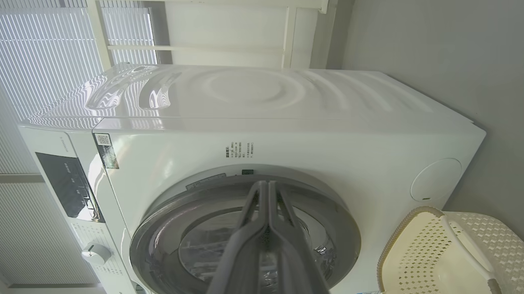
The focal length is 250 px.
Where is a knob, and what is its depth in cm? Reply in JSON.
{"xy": [96, 253], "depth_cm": 54.9}
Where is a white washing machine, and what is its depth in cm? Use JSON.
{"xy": [154, 145], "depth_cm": 40.8}
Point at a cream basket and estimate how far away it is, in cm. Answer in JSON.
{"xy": [466, 280], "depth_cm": 51.7}
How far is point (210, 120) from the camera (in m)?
0.434
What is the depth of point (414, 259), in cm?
53.8
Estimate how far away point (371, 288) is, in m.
0.638
